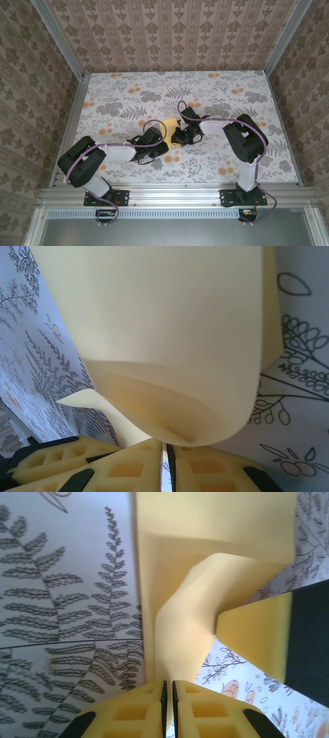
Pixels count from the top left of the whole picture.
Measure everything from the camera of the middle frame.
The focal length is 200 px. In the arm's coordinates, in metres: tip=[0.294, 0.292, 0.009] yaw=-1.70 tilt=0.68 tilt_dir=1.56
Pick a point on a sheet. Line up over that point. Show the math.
Sheet: at (164, 323)
Going straight down, the gripper lands at: (168, 445)
Offset right in the image: about 0.001 m
Offset up in the image: about 0.059 m
Image right, in the arm's axes = (cos(yaw), sin(yaw)) = (cos(-1.70), sin(-1.70)) = (-0.129, -0.992)
Image up, in the arm's axes = (-sin(yaw), cos(yaw)) = (0.992, -0.129)
Move = offset right * image right + offset up * image up = 0.001 * (-0.129, -0.992) + 0.059 * (0.992, -0.129) = (0.058, -0.009) m
Target = tip + move = (0.294, 0.292) + (0.058, -0.009) = (0.352, 0.283) m
Length of the move = sqrt(0.058^2 + (-0.009)^2) = 0.059 m
Lined up to begin with (within 0.02 m)? 0.059 >= 0.02, so no
